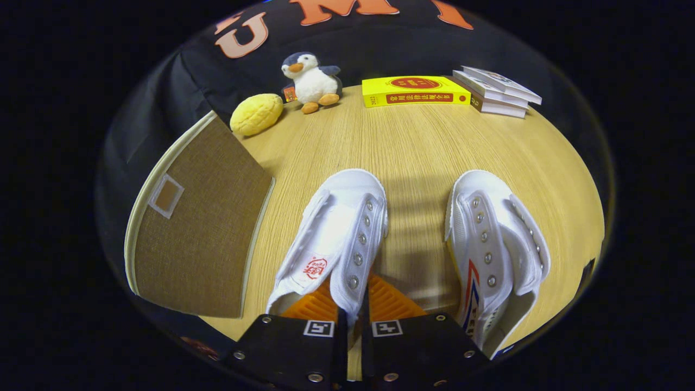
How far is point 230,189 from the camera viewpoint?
0.615 ft

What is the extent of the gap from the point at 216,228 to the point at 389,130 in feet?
1.06

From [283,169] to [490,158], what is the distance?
0.36m

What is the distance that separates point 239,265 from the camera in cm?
18.5

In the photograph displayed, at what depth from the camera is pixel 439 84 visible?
1.083ft

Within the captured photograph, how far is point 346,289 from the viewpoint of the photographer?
0.329ft

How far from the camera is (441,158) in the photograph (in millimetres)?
234

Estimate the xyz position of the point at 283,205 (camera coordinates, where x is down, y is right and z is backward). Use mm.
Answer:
(5, -106, -256)

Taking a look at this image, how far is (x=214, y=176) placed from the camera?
0.16 m

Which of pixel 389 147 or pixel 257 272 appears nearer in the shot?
pixel 257 272

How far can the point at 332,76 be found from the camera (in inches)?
14.31

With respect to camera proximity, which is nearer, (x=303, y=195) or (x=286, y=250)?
(x=286, y=250)

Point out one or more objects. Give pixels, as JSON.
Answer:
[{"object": "storage box", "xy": [195, 228]}]

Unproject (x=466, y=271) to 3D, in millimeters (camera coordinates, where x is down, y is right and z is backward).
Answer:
(66, 95, -117)

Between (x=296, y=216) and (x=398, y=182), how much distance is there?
148 millimetres

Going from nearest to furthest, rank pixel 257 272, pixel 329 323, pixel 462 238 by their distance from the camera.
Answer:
pixel 329 323 < pixel 462 238 < pixel 257 272

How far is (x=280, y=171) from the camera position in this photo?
30.6 cm

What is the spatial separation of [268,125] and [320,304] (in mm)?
520
